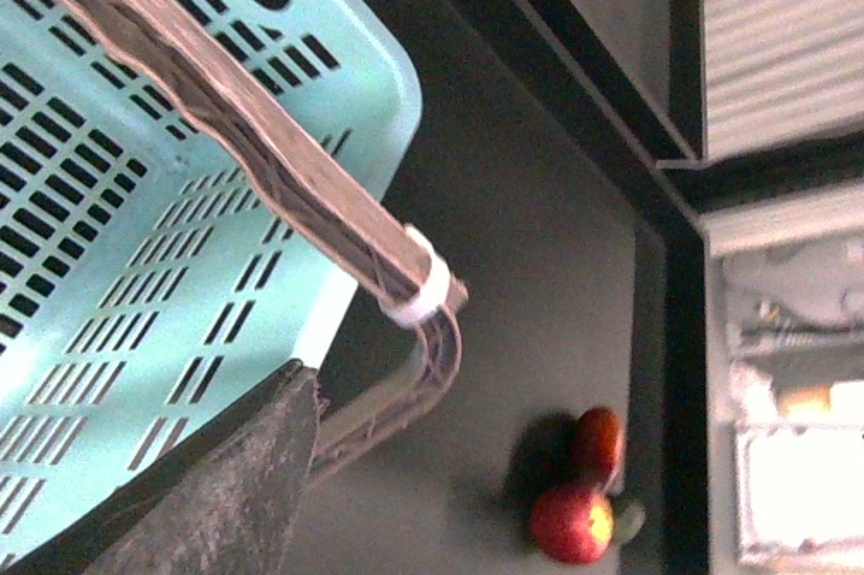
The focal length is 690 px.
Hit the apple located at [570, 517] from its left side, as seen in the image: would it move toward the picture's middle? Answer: no
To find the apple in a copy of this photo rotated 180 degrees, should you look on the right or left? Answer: left
